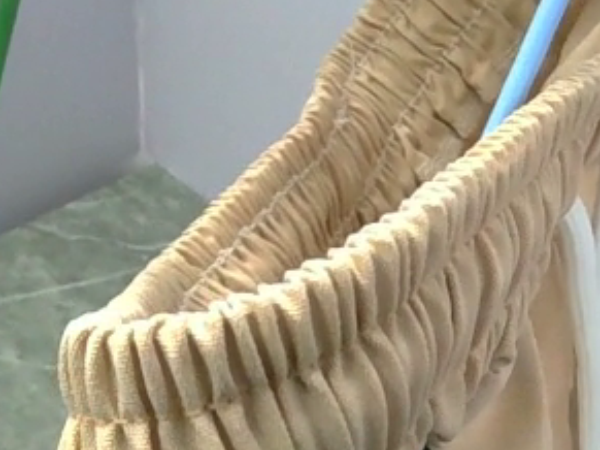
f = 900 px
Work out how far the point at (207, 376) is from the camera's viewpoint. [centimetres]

9.0 centimetres

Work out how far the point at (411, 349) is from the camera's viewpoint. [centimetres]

10.7 centimetres

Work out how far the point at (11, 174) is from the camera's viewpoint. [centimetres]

77.9 centimetres

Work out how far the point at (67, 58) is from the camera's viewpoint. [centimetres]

77.2 centimetres

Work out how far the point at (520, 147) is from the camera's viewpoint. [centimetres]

12.2 centimetres

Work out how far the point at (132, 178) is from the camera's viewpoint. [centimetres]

83.5 centimetres

